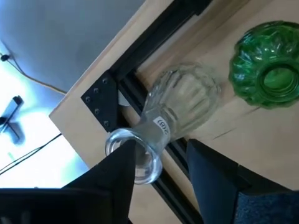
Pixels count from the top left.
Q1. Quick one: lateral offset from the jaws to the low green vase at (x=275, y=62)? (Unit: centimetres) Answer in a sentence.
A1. The side offset from the fingertips to the low green vase at (x=275, y=62) works out to 8 centimetres right.

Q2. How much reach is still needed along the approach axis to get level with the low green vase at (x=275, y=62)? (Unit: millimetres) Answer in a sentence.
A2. Moving straight along its axis, the tool tip reaches the level of the low green vase at (x=275, y=62) after 40 millimetres.

